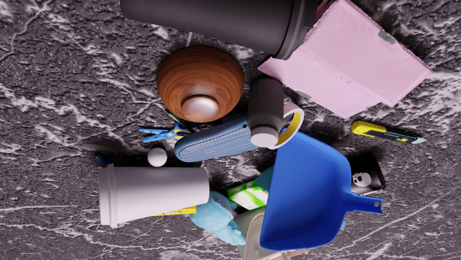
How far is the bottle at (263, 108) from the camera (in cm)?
54.4
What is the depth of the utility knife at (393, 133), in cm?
68.9
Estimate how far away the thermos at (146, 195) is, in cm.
71.2
